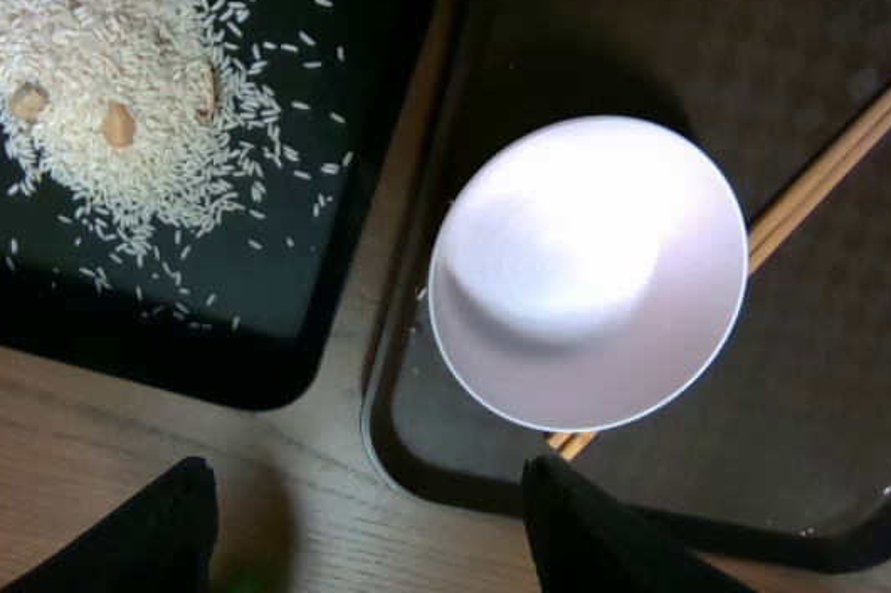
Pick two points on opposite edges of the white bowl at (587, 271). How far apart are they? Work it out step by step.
Real size ≈ 12.1 cm
Edge pixels: (470, 392), (706, 156)
Size in the image = sqrt((706 - 470)^2 + (392 - 156)^2) = 334 px
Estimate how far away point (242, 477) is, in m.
0.273
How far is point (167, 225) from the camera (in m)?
0.235
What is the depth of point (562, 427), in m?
0.219
